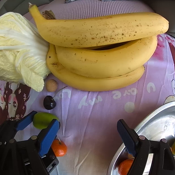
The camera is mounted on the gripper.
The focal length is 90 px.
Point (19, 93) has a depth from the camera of 176 millimeters.
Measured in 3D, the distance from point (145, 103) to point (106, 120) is 69 millimeters.
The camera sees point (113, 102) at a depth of 127 millimeters.
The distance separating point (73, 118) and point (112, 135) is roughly 68 millimeters.
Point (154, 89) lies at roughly 114 millimeters from the camera.
